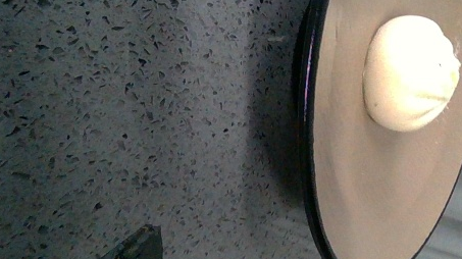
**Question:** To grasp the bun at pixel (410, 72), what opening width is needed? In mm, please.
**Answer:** 45 mm.

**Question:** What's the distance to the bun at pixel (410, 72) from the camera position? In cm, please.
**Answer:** 18.6 cm.

